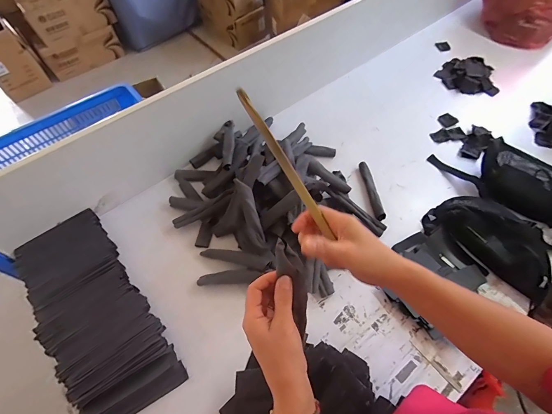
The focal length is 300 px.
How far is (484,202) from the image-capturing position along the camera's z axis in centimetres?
80.0

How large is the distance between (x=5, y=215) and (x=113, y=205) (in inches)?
9.11

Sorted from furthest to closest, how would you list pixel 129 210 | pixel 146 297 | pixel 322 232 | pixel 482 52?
pixel 482 52 → pixel 129 210 → pixel 146 297 → pixel 322 232

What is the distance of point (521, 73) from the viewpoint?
4.011 ft

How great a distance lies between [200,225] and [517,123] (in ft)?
3.489

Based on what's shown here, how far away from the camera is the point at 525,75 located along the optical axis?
122.3 cm

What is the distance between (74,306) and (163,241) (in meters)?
0.238

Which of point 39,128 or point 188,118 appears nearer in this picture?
point 188,118

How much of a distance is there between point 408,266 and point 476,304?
0.292 feet

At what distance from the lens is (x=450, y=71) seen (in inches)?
44.02

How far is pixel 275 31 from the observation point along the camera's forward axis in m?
2.510

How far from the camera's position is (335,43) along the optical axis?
1.092 meters

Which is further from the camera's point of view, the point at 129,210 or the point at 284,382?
the point at 129,210

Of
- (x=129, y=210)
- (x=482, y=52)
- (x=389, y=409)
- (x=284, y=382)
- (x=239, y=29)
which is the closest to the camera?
(x=284, y=382)

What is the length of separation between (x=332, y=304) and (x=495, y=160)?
0.643 metres

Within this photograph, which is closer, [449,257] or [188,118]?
[449,257]

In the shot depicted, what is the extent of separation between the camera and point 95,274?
27.50 inches

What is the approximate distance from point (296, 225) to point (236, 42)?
8.737 feet

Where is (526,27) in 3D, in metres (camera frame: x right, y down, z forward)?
(0.971, -0.696, 1.176)

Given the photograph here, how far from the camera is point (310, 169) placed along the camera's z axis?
80.0 centimetres

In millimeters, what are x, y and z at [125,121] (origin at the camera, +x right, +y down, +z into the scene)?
(-423, -242, 853)

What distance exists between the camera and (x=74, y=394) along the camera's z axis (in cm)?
59.2

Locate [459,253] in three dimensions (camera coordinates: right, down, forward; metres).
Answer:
(0.458, 0.116, 0.754)
